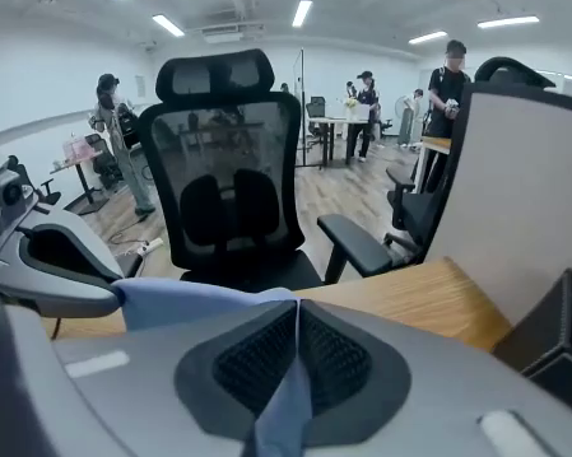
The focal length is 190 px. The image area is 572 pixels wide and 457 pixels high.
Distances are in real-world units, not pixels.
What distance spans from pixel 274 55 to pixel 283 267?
524.5 centimetres

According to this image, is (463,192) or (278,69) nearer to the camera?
(463,192)

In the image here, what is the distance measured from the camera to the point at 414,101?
12.490 ft

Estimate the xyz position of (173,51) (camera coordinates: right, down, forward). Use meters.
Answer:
(-2.987, -4.410, 3.381)

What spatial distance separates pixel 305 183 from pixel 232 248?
203.8cm

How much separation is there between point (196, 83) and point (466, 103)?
0.673m

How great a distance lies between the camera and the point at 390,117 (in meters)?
4.436

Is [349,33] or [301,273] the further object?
[349,33]

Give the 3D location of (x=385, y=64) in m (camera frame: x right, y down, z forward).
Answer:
(2.685, -4.454, 3.768)

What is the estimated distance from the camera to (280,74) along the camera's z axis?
3.860 meters

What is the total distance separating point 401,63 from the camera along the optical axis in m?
3.730

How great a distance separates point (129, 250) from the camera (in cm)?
159.5

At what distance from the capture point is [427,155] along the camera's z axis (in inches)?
52.41

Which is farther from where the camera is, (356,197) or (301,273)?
(356,197)

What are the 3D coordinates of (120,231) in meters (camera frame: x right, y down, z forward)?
(-1.880, 0.071, 1.846)

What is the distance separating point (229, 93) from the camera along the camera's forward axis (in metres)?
0.511

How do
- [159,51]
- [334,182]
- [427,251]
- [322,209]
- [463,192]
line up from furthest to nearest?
[159,51], [334,182], [322,209], [427,251], [463,192]

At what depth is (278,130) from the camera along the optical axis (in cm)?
59.0

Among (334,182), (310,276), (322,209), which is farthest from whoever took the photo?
(334,182)

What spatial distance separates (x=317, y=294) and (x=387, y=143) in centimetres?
571.9

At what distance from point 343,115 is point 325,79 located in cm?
223.3

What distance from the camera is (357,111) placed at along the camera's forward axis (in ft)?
8.477

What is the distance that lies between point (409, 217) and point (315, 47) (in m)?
5.157
